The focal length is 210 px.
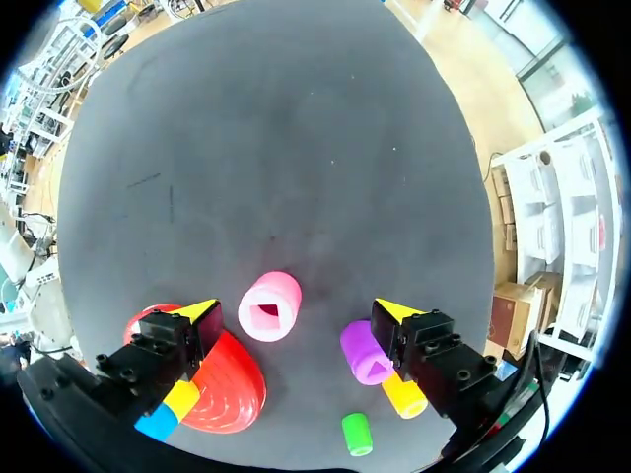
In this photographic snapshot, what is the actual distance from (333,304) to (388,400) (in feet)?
0.469

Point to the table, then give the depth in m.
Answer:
(276, 149), 0.167 m

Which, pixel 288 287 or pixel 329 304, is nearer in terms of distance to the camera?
pixel 288 287

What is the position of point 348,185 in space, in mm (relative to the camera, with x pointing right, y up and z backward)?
(36, 36, -164)

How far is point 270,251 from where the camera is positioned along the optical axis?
166 mm

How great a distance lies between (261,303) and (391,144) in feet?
0.539

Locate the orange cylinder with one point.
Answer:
(407, 398)

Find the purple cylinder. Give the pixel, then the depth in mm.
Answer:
(359, 355), 120 mm

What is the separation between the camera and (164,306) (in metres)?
0.159

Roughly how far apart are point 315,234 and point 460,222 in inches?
5.55

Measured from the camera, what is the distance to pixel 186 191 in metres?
0.169

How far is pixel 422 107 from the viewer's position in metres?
0.162

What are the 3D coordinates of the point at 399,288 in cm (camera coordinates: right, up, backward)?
(8.2, -4.9, -16.1)

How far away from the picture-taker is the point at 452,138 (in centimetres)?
16.0

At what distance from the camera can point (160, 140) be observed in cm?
17.2

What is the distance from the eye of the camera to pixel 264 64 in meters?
0.170

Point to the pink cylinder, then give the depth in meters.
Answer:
[270, 306], 0.118 meters

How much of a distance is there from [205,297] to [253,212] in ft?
0.292

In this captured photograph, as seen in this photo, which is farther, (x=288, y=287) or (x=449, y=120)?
(x=449, y=120)

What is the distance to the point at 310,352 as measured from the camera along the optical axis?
0.163 meters
